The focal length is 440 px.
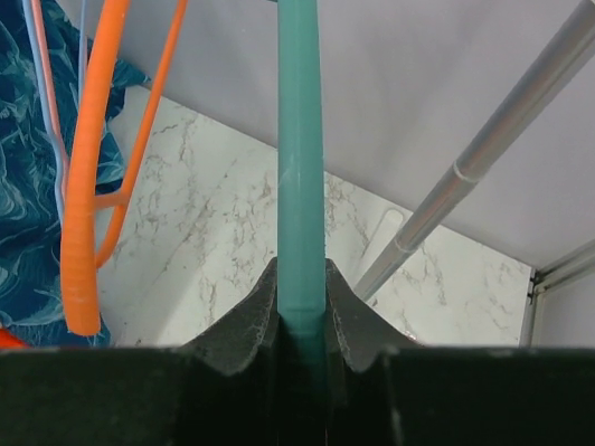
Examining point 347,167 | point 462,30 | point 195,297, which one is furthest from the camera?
point 347,167

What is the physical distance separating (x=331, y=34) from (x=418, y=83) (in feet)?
0.405

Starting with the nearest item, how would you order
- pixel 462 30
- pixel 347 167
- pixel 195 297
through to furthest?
1. pixel 462 30
2. pixel 195 297
3. pixel 347 167

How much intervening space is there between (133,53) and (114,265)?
35.1cm

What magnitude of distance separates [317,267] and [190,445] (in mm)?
66

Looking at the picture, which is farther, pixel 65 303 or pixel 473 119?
pixel 473 119

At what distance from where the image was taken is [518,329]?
26.12 inches

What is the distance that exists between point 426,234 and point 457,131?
256 mm

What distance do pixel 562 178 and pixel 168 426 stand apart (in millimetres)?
639

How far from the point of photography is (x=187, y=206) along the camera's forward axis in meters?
0.670

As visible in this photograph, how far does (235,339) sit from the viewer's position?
8.2cm

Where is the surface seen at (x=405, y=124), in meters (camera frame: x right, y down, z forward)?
(0.149, -0.136, 0.594)

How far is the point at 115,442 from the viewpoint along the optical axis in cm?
3.2

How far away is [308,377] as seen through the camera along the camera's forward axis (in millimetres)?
91

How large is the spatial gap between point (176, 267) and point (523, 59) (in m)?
0.506

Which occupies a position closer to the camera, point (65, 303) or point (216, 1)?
point (65, 303)

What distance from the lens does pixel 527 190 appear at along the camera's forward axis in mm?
599

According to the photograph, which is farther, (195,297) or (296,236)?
(195,297)

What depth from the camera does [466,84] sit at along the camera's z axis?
1.655 feet

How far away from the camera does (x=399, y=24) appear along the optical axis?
47.8 cm

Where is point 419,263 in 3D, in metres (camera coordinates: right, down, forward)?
(0.194, 0.063, 0.689)

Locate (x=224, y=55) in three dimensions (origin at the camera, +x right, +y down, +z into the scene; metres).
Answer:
(-0.107, -0.245, 0.630)

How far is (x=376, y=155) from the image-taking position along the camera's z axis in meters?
0.673
